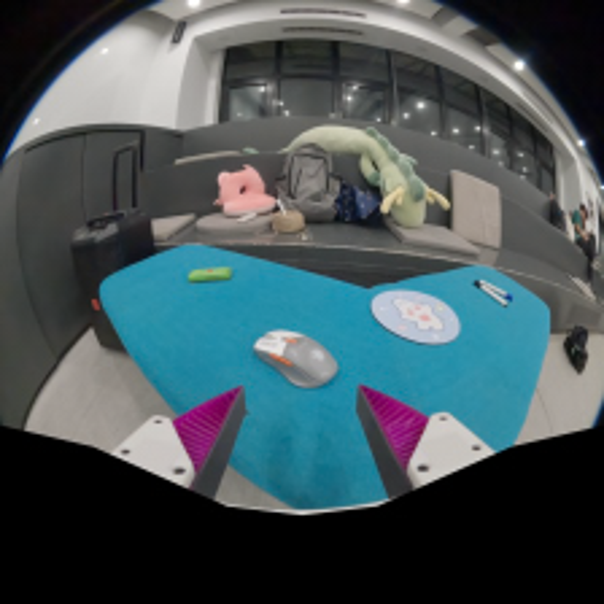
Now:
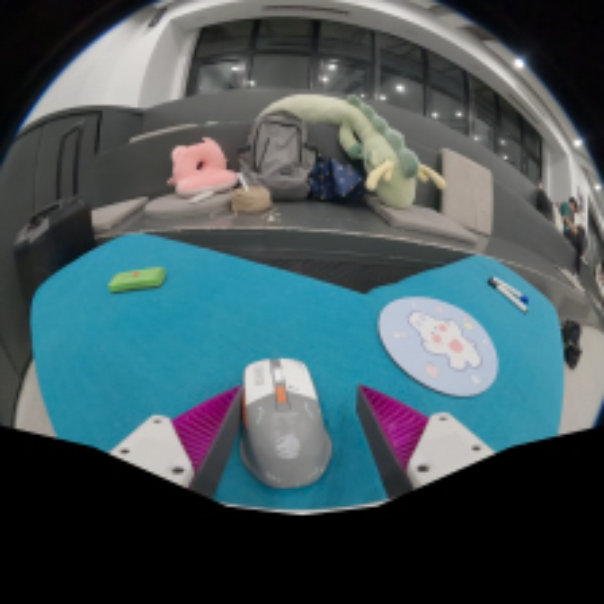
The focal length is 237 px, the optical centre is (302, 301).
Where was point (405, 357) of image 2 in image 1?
[385, 319]
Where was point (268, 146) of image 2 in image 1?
[300, 176]
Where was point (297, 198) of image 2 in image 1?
[326, 220]
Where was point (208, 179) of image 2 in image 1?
[251, 202]
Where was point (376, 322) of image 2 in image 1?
[371, 302]
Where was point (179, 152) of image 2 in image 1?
[224, 177]
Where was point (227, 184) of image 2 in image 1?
[268, 208]
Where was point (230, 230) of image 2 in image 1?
[272, 245]
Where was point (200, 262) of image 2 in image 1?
[255, 266]
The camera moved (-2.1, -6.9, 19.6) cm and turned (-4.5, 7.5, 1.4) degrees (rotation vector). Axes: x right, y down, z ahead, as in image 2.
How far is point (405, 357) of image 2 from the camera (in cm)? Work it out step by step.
In image 1: (385, 319)
Lens distortion: too large to triangulate
Depth ≈ 25.6 cm
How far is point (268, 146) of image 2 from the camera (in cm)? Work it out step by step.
In image 1: (300, 176)
Lens distortion: too large to triangulate
Depth ≈ 85.0 cm
